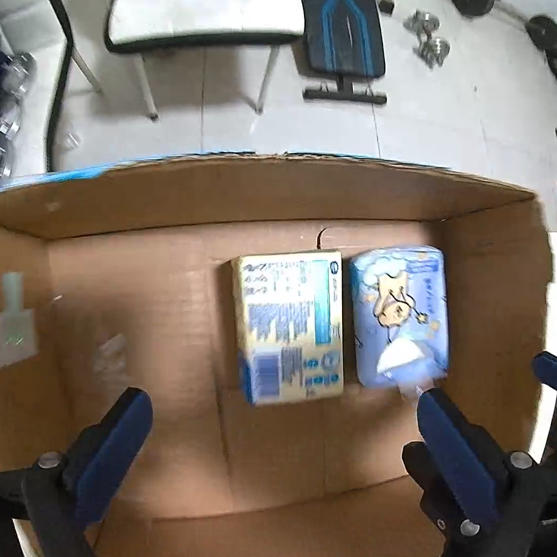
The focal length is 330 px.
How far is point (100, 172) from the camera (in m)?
0.105
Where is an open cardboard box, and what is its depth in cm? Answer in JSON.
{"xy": [153, 198], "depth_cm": 14.3}
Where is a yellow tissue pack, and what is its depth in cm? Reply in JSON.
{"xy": [289, 325], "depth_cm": 17.8}
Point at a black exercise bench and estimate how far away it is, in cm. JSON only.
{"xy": [343, 14], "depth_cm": 73.5}
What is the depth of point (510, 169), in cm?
109.0
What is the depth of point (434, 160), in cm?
99.1
